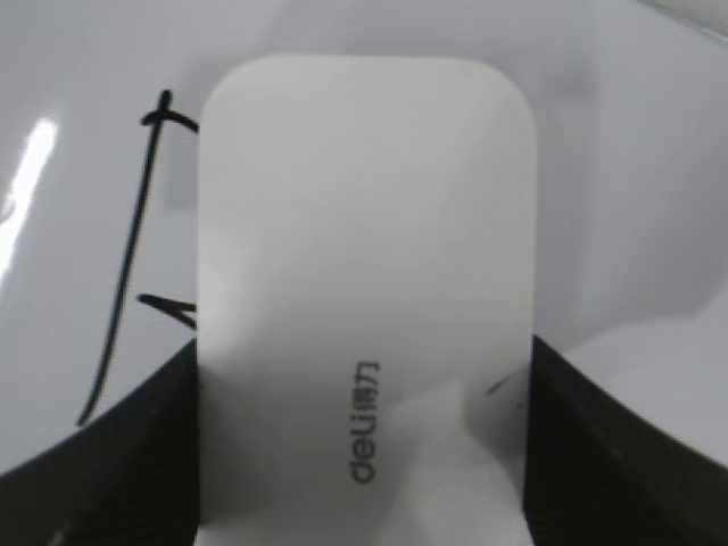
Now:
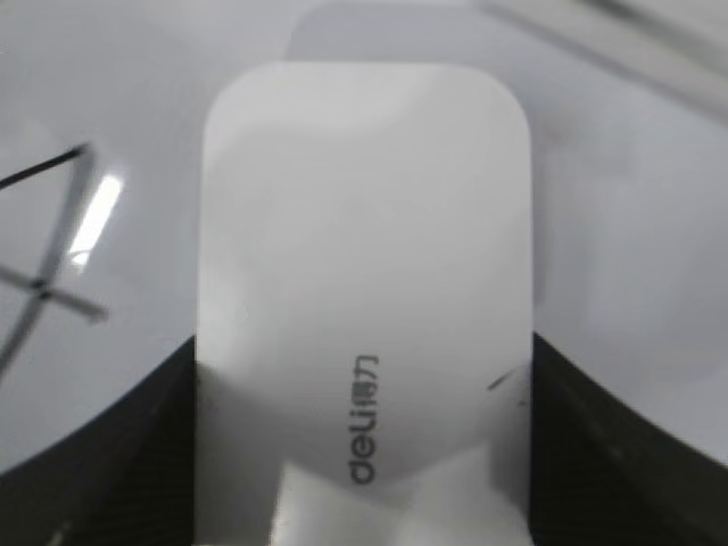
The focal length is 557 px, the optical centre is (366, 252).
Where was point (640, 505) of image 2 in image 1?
on the gripper
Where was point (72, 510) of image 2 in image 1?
on the gripper
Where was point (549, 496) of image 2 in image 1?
on the gripper
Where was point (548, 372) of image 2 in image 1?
on the gripper
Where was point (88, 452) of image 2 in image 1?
on the gripper
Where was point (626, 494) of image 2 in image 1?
on the gripper
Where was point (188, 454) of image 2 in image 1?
on the gripper
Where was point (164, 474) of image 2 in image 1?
on the gripper
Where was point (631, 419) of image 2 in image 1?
on the gripper
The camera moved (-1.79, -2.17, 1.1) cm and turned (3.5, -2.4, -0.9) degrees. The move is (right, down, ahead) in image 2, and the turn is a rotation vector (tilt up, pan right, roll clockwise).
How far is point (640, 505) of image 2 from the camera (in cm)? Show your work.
Same point in image 1: it moves with the camera, so can't triangulate
Depth ≈ 6.4 cm
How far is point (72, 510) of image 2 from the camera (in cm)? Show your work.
Same point in image 1: it moves with the camera, so can't triangulate
Depth ≈ 6.3 cm
